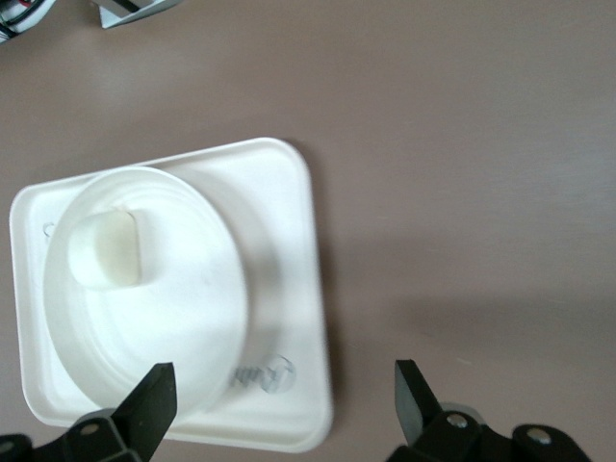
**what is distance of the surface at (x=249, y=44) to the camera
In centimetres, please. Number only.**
27.1

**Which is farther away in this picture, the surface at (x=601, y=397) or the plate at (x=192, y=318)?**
plate at (x=192, y=318)

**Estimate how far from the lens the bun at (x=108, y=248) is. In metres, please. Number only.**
0.283

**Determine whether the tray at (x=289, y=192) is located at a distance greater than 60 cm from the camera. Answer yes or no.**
No

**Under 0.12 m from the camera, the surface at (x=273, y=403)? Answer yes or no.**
No

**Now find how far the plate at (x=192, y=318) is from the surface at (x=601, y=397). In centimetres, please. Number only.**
26.5

